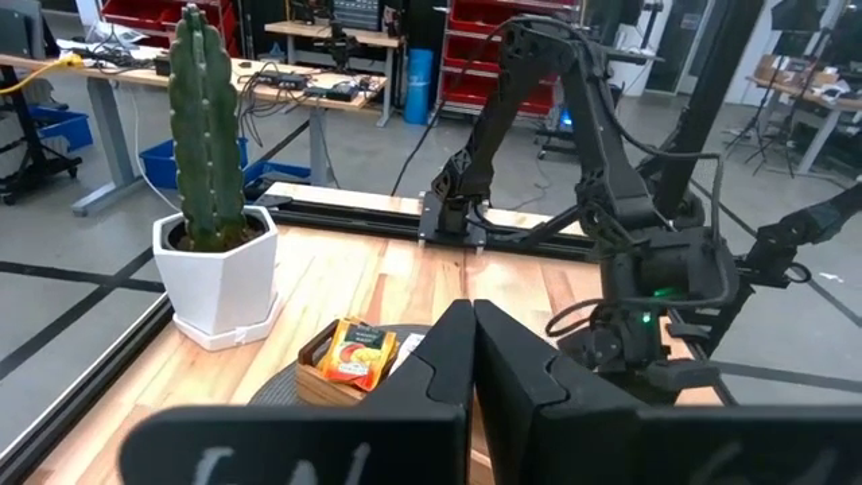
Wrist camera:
Tell me where the large orange sachet is, measured from the fingertips: x, y, z in millimetres, camera axes x forward, y right, z up. (363, -91, -94)
